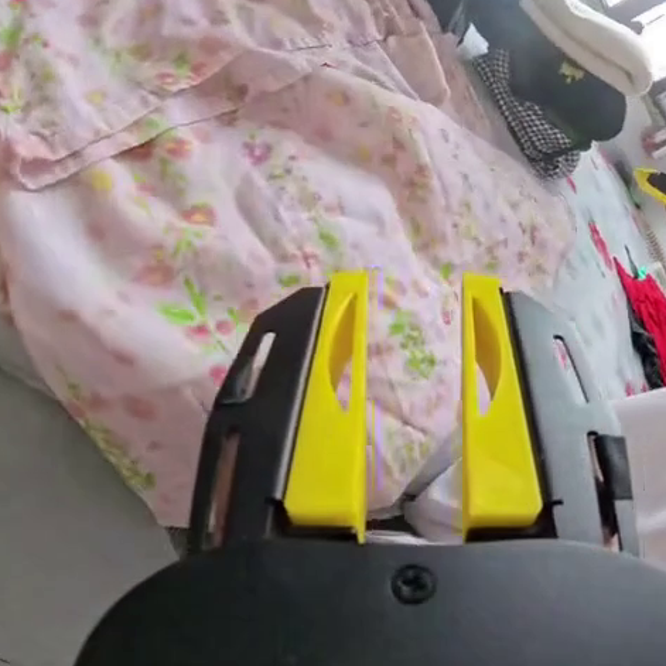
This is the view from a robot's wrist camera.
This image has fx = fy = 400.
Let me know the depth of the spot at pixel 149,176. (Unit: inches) In this image, the depth of the spot at pixel 149,176 is roughly 7.8 inches.
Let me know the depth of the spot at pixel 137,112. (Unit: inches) In this image, the depth of the spot at pixel 137,112 is roughly 8.0 inches.
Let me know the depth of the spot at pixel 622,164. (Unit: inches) In this image, the depth of the spot at pixel 622,164 is roughly 74.6 inches.
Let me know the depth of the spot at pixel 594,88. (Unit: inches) In this image, the depth of the spot at pixel 594,88 is roughly 21.4 inches.
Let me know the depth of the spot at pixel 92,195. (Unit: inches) In this image, the depth of the spot at pixel 92,195 is roughly 7.0 inches.
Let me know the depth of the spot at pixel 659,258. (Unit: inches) In this image, the depth of the spot at pixel 659,258 is roughly 66.0 inches.
